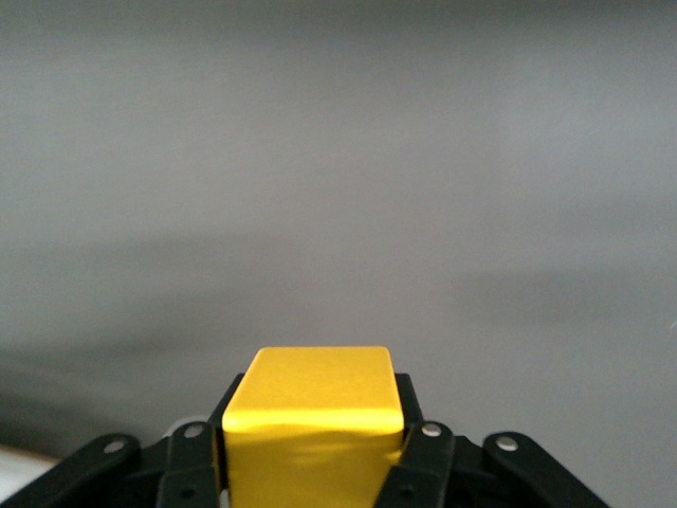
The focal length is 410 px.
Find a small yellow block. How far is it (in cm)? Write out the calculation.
Position in the image: (313, 422)
Edges: (223, 428), (402, 426)
Span in the image = sqrt((402 - 223)^2 + (428 - 426)^2) = 179 px
True span ≈ 4.9 cm
Distance from the camera = focal length * true span / span in the image = 410 * 4.9 / 179 = 11.2 cm
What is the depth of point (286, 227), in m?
0.412
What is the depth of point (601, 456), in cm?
49.8
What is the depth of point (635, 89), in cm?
37.8
